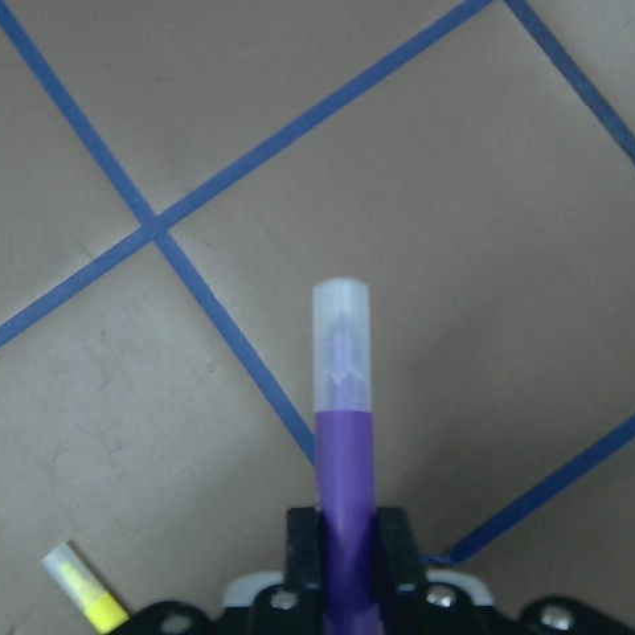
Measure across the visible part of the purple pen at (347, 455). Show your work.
True span ≈ 1.5 cm
Edges: (317, 457), (372, 455)
Span in pixels = √((372 − 317)² + (457 − 455)²) = 55 px
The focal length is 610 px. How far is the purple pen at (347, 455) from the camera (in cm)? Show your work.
Distance = focal length × true span / span in pixels = 610 × 1.5 / 55 = 16.6 cm
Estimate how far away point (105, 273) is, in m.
0.34
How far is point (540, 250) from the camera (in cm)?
33.6
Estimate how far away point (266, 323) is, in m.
0.34
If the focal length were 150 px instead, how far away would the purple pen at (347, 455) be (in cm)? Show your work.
Distance = focal length × true span / span in pixels = 150 × 1.5 / 55 = 4.1 cm
